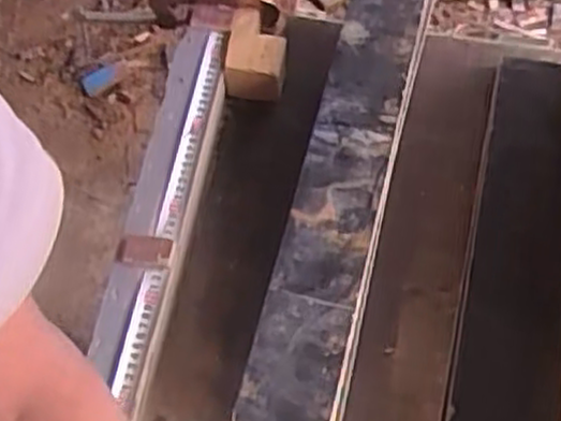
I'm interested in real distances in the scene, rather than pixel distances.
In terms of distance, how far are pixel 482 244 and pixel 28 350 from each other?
585mm

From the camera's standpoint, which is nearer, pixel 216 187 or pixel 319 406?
pixel 319 406

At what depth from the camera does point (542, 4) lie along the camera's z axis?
1.82 metres

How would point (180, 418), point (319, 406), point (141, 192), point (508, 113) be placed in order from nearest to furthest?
point (319, 406) < point (180, 418) < point (141, 192) < point (508, 113)

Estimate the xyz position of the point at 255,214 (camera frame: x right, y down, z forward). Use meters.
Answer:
(-0.026, 0.004, 0.847)

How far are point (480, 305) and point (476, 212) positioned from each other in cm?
11.0

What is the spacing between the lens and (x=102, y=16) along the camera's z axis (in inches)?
72.53

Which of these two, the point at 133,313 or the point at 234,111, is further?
the point at 234,111

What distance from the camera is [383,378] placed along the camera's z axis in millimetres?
789

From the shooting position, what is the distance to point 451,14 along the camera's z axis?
6.016 ft

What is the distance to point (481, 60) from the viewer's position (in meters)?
0.96

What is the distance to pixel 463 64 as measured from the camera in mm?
959

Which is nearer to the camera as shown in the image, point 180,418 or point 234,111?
point 180,418

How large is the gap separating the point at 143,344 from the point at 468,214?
375 millimetres

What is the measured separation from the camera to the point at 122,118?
174.4cm

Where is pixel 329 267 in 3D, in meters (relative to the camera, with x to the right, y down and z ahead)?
(0.045, 0.052, 0.728)

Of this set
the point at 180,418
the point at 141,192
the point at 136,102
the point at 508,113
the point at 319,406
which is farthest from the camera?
the point at 136,102

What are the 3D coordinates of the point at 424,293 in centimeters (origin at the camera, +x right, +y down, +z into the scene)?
(15.0, 8.7, 83.5)

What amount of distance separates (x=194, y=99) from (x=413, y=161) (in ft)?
0.83

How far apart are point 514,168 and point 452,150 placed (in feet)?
0.24

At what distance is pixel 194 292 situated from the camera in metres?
0.82

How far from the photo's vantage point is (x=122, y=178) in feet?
5.56

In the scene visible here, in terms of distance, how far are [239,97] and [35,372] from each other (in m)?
0.58
